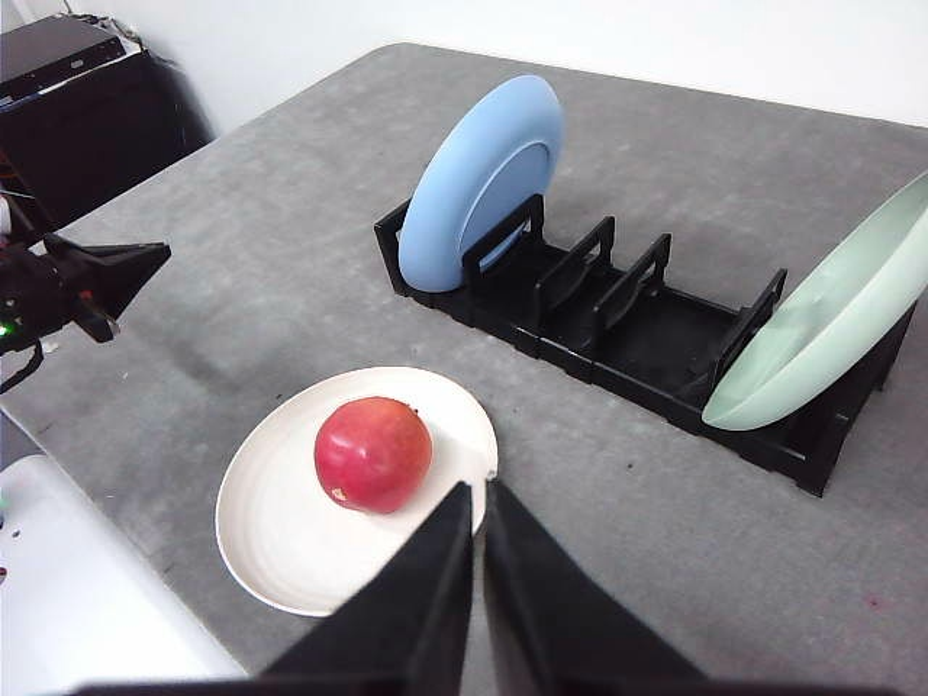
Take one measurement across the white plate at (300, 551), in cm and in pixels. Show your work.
Real size: about 20.5 cm
Edges: (223, 555), (482, 407)
Apparent size = sqrt((482 - 223)^2 + (555 - 407)^2) = 298 px
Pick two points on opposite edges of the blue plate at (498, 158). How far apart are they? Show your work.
Real size: about 18.1 cm
Edges: (400, 268), (555, 97)
Apparent size = sqrt((555 - 400)^2 + (268 - 97)^2) = 231 px
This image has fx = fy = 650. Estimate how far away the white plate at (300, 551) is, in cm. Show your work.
Depth = focal length * real size / apparent size = 650 * 20.5 / 298 = 44.7 cm
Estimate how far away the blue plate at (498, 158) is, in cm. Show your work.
Depth = focal length * real size / apparent size = 650 * 18.1 / 231 = 50.9 cm
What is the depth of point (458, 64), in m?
1.000
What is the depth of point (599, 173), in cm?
72.9
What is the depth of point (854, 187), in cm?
64.0
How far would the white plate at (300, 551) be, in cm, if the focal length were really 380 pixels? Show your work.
Depth = focal length * real size / apparent size = 380 * 20.5 / 298 = 26.1 cm
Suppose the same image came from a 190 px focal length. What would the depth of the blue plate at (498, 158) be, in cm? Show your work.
Depth = focal length * real size / apparent size = 190 * 18.1 / 231 = 14.9 cm
